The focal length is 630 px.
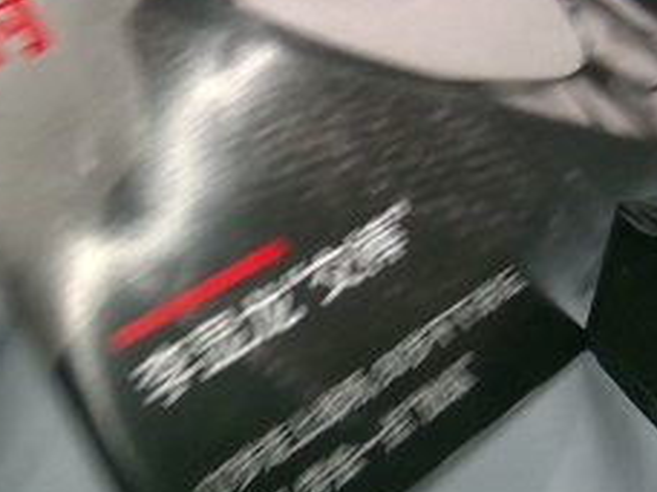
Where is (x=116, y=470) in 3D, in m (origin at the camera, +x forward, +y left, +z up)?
(0.088, 0.031, -0.033)

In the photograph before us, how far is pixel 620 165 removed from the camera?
122mm

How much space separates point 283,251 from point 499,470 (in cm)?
4.7

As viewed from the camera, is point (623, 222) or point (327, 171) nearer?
point (623, 222)

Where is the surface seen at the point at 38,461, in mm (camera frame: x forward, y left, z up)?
(87, 42, -32)

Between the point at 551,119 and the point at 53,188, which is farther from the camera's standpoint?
the point at 551,119

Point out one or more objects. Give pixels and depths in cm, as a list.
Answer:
- magazine [324,246]: 10.6 cm

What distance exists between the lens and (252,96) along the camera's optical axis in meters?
0.113

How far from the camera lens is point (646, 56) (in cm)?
13.2

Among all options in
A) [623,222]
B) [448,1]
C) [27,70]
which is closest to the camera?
[623,222]

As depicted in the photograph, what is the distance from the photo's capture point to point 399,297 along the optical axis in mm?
105

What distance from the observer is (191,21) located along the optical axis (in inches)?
4.60

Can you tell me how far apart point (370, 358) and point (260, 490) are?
0.085 feet

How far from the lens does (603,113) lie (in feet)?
0.411

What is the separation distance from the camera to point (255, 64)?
0.116 metres

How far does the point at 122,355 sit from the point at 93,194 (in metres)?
0.028

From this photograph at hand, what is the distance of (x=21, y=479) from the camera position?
0.085m
